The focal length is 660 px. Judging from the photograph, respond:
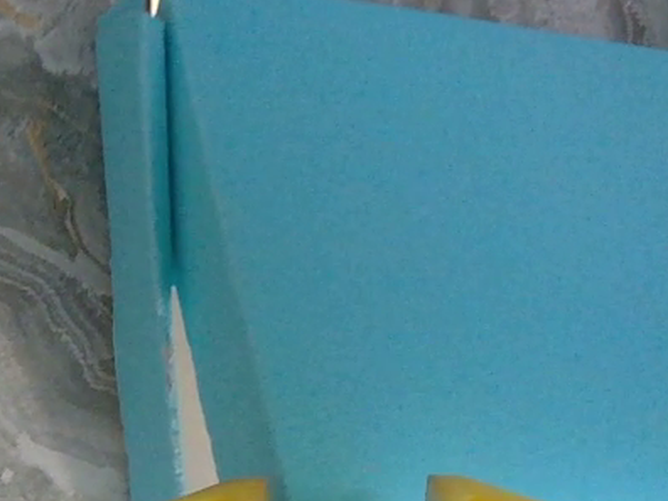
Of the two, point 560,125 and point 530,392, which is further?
point 560,125

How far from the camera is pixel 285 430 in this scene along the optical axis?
0.331ft

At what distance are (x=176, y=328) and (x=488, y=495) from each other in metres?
0.06

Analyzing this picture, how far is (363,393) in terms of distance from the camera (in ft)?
0.36

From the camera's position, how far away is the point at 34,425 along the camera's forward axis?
0.429 ft

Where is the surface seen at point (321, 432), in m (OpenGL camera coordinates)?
(-0.002, -0.029, -0.104)

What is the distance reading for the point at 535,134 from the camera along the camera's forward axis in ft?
0.51

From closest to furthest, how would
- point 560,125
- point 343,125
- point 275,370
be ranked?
1. point 275,370
2. point 343,125
3. point 560,125

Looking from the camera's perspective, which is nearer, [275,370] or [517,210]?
[275,370]

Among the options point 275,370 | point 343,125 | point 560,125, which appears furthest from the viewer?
point 560,125

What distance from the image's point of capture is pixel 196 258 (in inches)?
4.46

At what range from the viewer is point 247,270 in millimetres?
106

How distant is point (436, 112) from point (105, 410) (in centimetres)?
9.4

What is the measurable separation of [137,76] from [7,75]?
2.7 cm

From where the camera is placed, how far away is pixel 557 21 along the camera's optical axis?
0.21 metres

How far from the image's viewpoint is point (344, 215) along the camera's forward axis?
11.9 centimetres

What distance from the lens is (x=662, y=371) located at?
0.15 meters

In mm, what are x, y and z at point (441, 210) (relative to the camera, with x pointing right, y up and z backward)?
(21, 8, -132)

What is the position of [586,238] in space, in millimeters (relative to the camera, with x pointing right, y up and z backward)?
(59, 3, -154)

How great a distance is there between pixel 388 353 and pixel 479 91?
0.07 meters

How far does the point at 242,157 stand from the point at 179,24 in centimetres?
2.5

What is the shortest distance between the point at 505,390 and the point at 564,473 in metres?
0.02

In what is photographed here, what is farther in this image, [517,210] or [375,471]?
[517,210]
